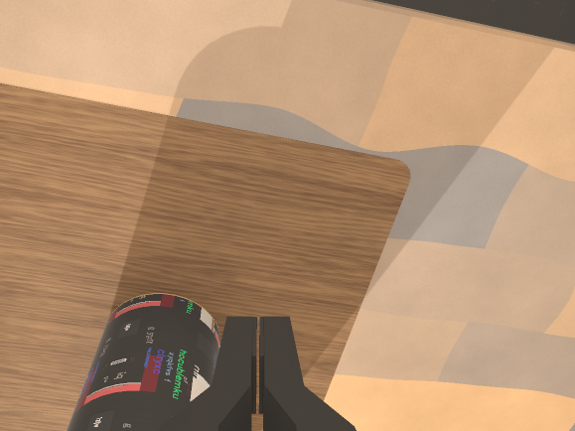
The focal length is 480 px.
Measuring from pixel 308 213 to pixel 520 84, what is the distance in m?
0.114

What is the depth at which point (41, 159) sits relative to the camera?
220mm

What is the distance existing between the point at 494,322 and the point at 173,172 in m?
0.208

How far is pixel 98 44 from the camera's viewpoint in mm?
198

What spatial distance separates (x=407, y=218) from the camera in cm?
25.2

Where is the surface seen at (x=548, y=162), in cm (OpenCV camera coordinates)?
(12.9, -2.6, 24.2)

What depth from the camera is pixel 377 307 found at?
10.99 inches

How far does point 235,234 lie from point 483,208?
5.08 inches

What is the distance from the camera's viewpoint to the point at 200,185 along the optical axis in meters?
0.233

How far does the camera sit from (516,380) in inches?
12.52

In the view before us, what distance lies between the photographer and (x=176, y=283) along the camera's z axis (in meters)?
0.260

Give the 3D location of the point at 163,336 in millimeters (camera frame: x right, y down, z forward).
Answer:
(-61, 59, 229)

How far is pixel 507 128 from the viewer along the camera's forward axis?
0.232 m

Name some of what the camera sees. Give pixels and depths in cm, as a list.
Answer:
- can (141, 376): 20.5 cm

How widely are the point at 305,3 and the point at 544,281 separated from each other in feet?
0.670
